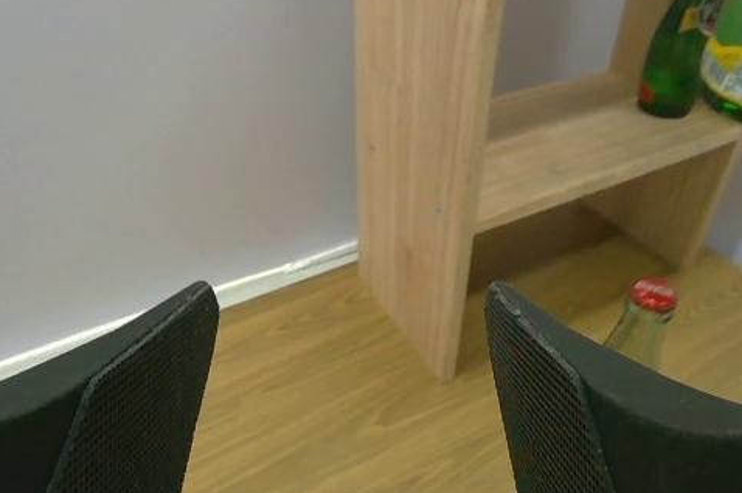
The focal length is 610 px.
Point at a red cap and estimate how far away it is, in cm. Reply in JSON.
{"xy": [654, 295], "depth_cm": 36.1}
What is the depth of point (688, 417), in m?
0.069
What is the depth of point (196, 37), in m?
0.602
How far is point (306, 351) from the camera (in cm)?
69.4
